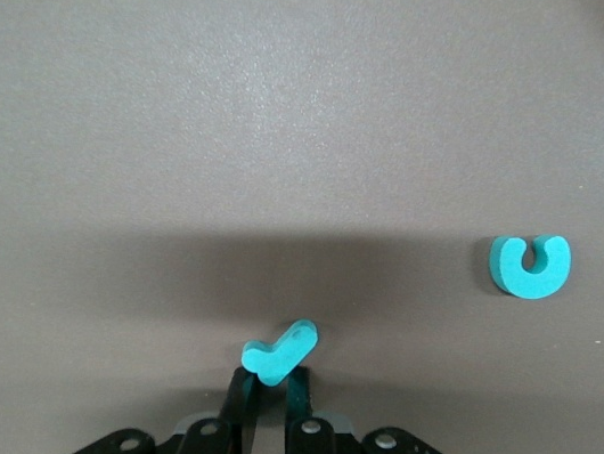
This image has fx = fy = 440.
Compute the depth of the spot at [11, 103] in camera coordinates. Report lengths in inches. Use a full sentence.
Along the camera's viewing axis, the spot at [11, 103] is 5.7 in out.

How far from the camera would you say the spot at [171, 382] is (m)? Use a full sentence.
Seen from the camera, the spot at [171, 382] lies at a depth of 0.155 m.

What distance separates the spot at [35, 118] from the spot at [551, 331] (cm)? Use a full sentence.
The spot at [35, 118] and the spot at [551, 331] sit about 19.2 cm from each other.

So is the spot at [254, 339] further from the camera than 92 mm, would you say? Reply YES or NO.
YES

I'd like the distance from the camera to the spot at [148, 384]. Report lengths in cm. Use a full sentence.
The estimated depth of the spot at [148, 384] from the camera is 15.5 cm.

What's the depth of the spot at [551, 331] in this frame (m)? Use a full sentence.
Along the camera's viewing axis, the spot at [551, 331] is 0.157 m out.

